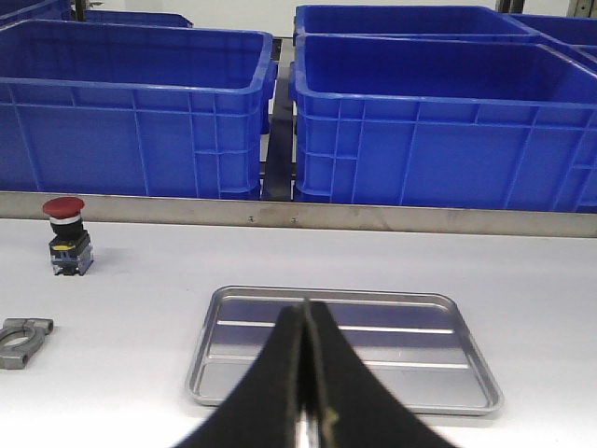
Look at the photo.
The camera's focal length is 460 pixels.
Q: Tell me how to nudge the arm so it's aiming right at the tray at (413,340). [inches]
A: right: 3.9 inches and down: 7.0 inches
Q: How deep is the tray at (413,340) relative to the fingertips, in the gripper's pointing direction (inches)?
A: around 9.7 inches
